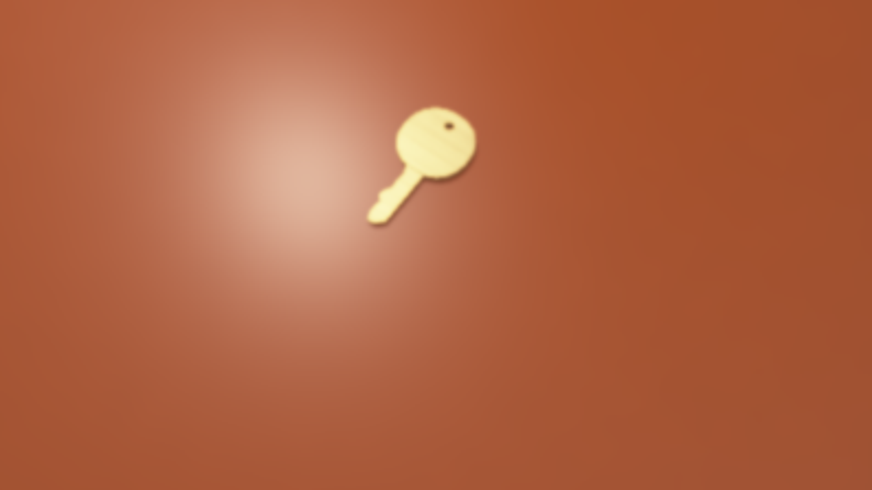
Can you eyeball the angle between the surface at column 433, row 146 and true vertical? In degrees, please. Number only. 90
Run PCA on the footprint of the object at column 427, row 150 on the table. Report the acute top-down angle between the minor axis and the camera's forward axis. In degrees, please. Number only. 73
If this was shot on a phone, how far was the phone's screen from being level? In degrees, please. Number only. 22
